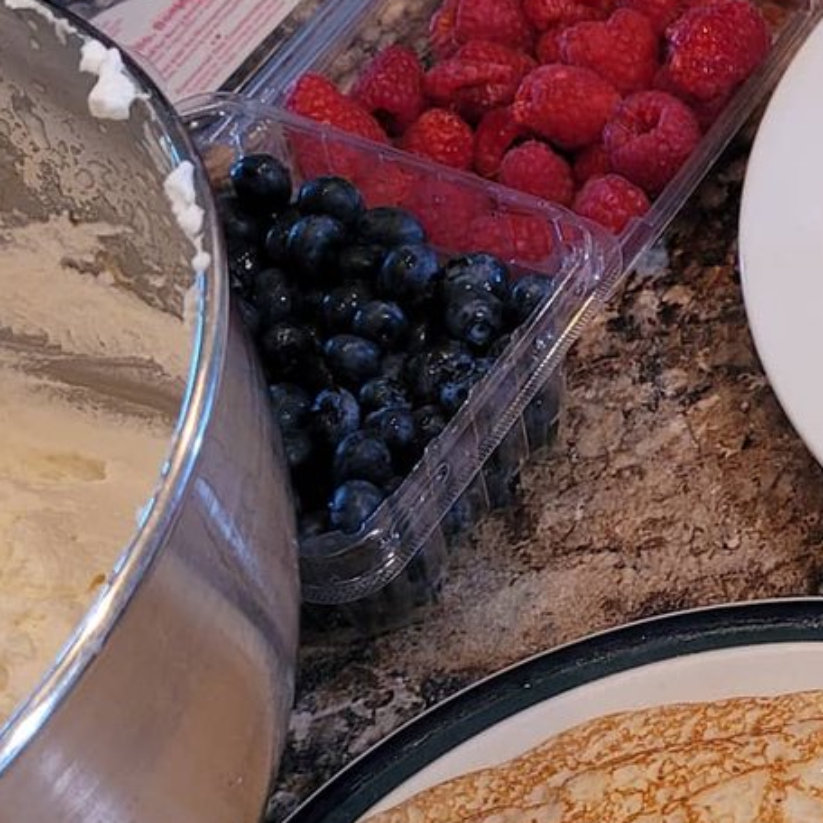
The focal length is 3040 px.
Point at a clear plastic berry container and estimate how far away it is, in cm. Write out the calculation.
Pixel: (490, 408)
Edge pixels: (412, 157), (434, 594)
Apparent size = √((434 - 412)² + (594 - 157)²) = 438 px
Real size ≈ 10.5 cm
Depth = focal length · real size / apparent size = 3040 · 10.5 / 438 = 72.9 cm
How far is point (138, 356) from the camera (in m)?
0.655
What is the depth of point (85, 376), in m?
0.665
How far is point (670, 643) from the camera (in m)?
0.677
